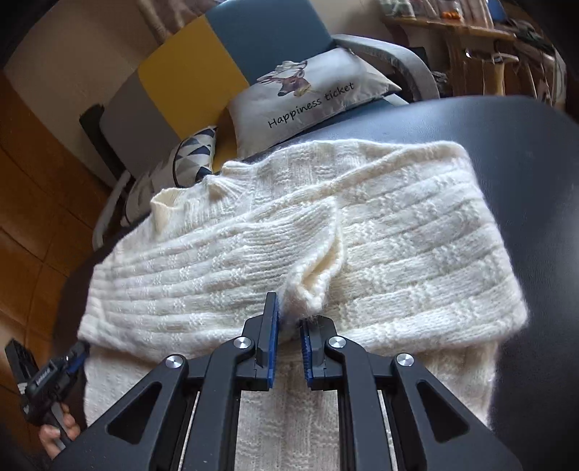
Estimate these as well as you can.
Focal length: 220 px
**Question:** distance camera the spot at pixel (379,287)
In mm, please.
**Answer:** It's roughly 106 millimetres from the lens.

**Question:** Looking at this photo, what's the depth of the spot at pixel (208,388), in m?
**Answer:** Close to 0.053 metres.

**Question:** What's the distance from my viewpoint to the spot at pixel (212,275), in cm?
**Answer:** Looks like 16.3 centimetres.

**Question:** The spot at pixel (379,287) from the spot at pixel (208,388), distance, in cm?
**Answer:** Straight line: 9.1 centimetres.

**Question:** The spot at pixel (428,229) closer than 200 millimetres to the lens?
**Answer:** yes

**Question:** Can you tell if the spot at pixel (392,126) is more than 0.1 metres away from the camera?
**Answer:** yes

